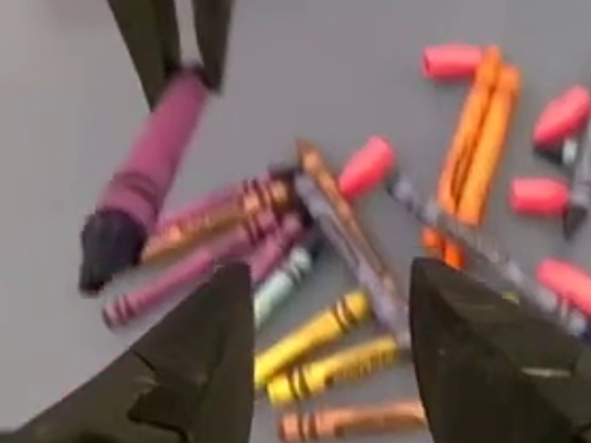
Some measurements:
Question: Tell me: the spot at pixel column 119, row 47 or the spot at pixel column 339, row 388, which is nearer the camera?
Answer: The spot at pixel column 339, row 388.

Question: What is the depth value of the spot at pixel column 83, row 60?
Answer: ~342 mm.

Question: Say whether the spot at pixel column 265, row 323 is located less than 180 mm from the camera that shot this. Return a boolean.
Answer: False

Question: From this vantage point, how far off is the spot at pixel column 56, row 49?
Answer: ~350 mm.

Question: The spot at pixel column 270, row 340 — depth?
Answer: ~262 mm.

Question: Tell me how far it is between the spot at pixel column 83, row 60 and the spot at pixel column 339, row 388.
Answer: ~209 mm.

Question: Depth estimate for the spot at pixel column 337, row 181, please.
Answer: ~280 mm.

